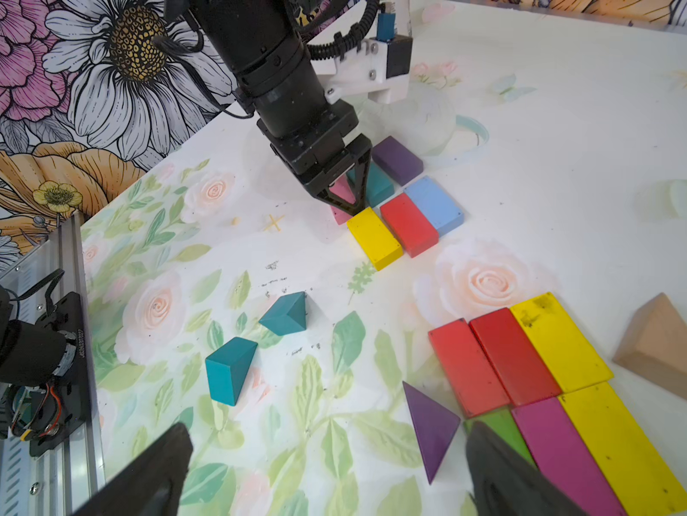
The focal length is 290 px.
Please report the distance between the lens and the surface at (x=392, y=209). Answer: approx. 294 millimetres
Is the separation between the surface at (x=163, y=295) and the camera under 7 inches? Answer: no
